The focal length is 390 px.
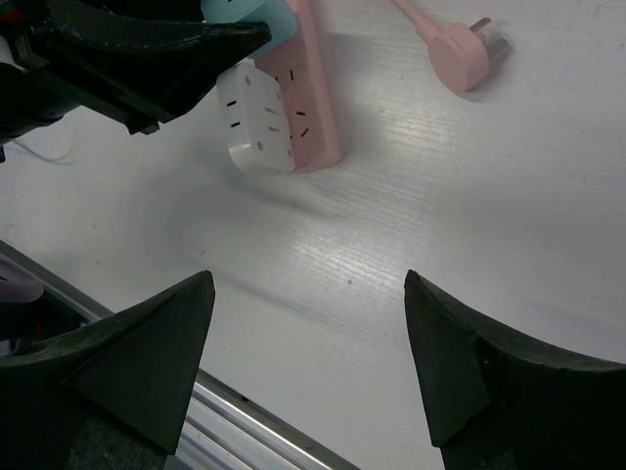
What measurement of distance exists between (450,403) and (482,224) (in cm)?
17.2

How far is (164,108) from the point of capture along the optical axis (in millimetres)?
231

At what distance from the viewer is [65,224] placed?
457mm

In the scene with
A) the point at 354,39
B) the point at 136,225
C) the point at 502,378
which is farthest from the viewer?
the point at 136,225

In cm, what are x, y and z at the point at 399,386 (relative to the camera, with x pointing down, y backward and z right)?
(11.0, -27.6, 5.7)

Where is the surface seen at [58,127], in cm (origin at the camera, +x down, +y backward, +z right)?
(-12.5, -45.1, -31.1)

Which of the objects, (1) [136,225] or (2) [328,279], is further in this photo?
(1) [136,225]

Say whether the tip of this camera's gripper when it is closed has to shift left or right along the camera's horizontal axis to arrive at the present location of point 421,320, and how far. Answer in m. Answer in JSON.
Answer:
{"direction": "right", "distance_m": 0.037}

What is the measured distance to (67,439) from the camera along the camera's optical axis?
0.07 meters

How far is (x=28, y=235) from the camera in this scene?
49.7cm

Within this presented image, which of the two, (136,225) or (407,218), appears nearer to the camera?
(407,218)

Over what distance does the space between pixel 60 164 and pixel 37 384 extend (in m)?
0.49

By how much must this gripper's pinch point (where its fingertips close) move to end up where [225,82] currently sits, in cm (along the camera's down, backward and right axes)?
(-10.7, -7.7, -5.1)

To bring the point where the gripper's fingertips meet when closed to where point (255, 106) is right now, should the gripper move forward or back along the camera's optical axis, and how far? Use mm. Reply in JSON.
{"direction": "forward", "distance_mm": 84}

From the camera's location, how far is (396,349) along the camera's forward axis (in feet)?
0.90

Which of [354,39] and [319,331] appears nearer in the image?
[354,39]

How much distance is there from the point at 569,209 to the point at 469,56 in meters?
0.10

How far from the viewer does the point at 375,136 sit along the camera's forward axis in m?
0.27

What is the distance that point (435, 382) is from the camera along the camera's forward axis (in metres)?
0.11

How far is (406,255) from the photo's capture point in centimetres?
26.7

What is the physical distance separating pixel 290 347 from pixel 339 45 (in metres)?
0.24

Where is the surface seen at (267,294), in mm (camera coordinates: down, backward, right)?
(52, -325, -45)

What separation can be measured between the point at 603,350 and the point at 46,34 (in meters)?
0.32

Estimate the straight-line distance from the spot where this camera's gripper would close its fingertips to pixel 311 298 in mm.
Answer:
159

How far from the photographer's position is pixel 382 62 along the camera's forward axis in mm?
265

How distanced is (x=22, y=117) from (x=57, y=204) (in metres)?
0.30

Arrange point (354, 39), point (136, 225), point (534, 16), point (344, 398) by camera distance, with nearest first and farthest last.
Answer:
1. point (534, 16)
2. point (354, 39)
3. point (344, 398)
4. point (136, 225)
